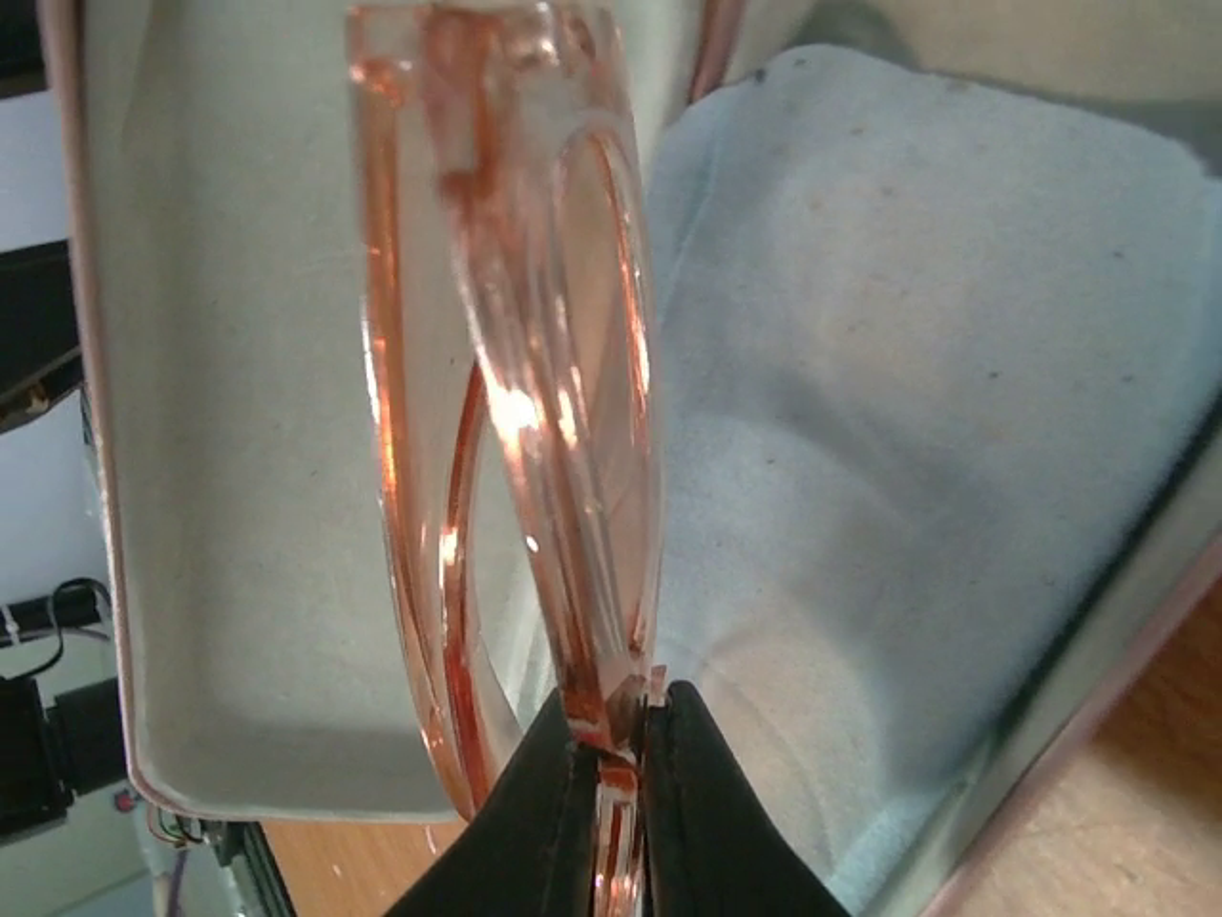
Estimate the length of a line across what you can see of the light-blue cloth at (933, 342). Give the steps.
Real span ≈ 9.2 cm
Endpoints: (933, 75), (933, 816)
Apparent span = 816 − 75 = 741 px
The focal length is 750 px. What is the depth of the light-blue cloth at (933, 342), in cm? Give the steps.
Depth = focal length × real span ÷ apparent span = 750 × 9.2 ÷ 741 = 9.3 cm
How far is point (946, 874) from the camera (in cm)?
9.9
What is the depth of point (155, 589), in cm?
11.1
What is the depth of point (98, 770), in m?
0.431
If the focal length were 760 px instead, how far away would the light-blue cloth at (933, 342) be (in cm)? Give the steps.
Depth = focal length × real span ÷ apparent span = 760 × 9.2 ÷ 741 = 9.4 cm
